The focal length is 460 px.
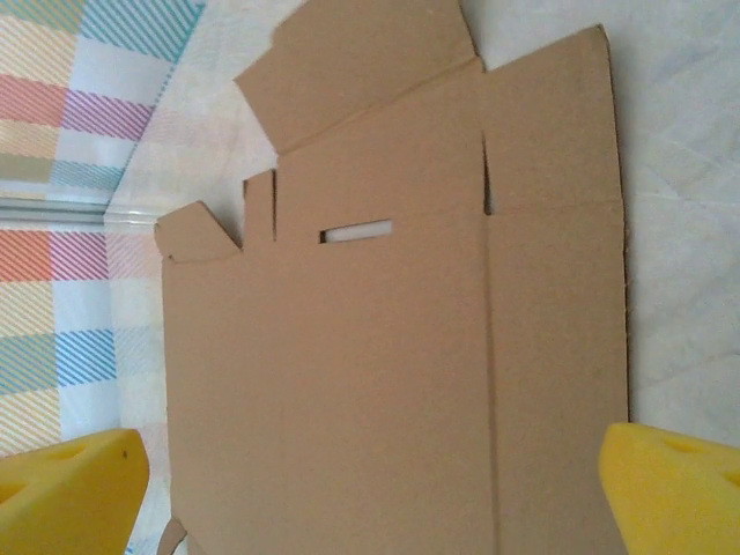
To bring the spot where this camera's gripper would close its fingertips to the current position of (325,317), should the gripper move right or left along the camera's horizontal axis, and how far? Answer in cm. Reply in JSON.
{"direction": "left", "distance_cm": 2.3}

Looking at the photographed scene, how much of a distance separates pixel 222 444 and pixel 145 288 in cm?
27.3

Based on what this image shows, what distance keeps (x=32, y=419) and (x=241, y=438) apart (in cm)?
53.8

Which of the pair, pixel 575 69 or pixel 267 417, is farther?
pixel 267 417

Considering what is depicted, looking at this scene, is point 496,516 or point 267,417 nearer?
point 496,516

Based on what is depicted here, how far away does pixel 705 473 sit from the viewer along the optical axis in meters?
0.069

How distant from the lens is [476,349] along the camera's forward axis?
0.176 meters

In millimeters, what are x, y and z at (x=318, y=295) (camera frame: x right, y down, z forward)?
(-26, 9, 260)

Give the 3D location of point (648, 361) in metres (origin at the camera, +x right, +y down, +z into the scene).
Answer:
(0.082, 0.024, 0.130)

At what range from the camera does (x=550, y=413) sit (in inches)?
6.02

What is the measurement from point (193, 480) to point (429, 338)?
35.5cm

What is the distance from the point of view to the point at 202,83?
1.286 feet

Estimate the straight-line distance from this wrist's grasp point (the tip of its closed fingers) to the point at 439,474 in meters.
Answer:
0.115

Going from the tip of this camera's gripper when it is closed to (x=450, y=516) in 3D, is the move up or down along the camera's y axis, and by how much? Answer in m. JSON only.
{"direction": "down", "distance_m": 0.064}

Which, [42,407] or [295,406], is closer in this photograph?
[295,406]

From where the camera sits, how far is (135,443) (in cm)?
9.1

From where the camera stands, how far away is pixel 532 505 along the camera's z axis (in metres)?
0.159

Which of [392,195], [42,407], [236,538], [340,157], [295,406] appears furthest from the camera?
[42,407]

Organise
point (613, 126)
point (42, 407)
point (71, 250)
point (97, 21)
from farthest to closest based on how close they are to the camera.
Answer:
point (71, 250) > point (42, 407) > point (97, 21) > point (613, 126)

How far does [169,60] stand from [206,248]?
0.239 m

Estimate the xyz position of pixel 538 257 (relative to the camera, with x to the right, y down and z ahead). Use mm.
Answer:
(59, -7, 155)

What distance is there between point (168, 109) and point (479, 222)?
16.42 inches

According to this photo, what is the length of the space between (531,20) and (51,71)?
1.673 feet

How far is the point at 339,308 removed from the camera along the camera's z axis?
245mm

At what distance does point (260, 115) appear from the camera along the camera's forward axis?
28.8 cm

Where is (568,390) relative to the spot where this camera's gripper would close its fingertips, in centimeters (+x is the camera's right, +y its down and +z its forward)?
(6.5, 0.1, 5.5)

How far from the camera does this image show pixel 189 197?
0.427 meters
